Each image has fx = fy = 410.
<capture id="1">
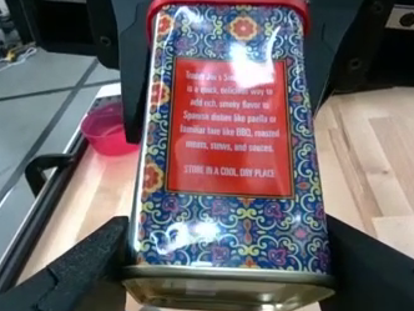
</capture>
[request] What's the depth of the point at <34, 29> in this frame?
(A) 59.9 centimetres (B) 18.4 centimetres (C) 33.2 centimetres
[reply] B
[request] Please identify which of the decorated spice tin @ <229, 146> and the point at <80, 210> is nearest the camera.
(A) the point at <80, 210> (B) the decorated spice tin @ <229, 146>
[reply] B
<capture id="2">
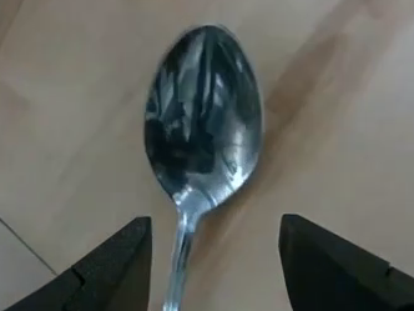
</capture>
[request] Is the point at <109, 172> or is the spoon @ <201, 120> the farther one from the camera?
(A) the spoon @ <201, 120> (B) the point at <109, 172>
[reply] B
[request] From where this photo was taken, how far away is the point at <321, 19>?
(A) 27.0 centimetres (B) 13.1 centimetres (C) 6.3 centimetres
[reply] B
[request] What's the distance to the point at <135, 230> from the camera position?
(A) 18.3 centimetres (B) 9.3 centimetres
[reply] B
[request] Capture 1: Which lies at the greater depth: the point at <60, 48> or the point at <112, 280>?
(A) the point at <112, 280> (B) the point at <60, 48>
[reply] B
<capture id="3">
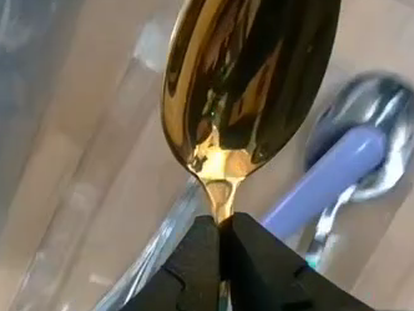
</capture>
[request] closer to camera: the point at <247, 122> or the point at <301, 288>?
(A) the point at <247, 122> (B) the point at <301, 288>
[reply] B
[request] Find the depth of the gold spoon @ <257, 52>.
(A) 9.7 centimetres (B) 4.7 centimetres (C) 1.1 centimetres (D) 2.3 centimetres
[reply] A
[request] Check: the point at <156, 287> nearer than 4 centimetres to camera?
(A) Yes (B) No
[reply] B
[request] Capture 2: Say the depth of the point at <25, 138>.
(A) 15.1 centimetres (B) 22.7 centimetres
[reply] A
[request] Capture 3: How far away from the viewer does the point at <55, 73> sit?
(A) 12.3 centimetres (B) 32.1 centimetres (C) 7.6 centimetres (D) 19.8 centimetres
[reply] D
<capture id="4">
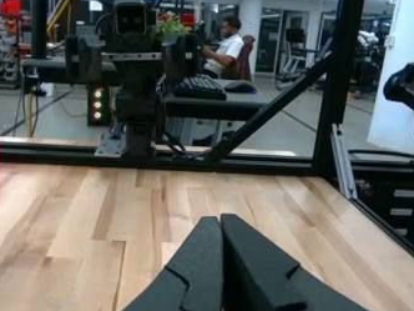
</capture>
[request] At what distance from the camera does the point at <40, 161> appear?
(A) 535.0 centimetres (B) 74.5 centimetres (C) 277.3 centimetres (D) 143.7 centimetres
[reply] B
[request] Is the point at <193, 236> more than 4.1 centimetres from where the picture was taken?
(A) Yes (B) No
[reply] A
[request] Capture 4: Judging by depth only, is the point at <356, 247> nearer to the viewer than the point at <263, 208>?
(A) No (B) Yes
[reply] B
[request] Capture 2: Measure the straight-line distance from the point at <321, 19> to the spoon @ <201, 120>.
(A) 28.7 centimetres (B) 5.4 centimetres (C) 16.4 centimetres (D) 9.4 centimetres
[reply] B
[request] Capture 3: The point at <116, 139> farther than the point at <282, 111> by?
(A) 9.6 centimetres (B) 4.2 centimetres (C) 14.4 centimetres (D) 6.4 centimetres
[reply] A
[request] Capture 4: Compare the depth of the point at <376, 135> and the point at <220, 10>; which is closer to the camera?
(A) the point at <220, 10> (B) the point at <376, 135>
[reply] B
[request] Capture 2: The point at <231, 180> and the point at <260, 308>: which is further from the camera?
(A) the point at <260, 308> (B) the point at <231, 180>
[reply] A
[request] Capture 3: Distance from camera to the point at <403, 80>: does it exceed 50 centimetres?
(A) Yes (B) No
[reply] B
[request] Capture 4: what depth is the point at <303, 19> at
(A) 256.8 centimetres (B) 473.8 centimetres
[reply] B
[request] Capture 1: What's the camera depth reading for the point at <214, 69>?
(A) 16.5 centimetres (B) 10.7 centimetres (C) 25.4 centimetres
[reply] B
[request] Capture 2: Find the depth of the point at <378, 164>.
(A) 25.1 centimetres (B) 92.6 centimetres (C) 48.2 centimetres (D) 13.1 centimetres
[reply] D
